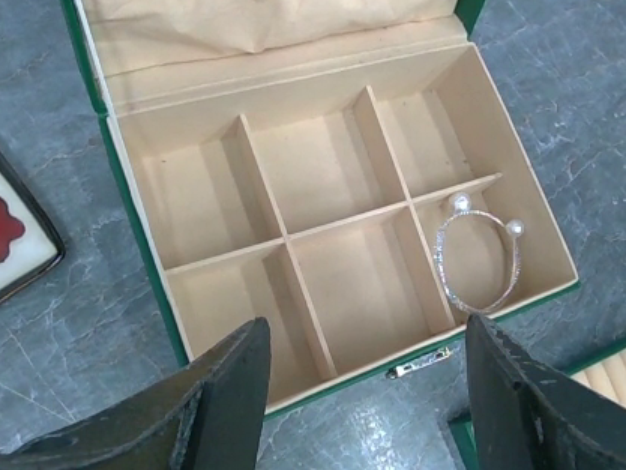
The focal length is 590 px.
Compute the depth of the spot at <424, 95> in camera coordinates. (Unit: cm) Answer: 41.5 centimeters
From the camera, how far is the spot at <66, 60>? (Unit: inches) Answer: 14.7 inches
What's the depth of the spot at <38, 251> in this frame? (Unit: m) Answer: 0.321 meters
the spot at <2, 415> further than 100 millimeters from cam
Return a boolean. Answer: True
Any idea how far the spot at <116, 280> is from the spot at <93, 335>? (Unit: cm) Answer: 3.3 centimeters
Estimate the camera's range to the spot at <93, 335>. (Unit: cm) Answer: 33.1 centimeters
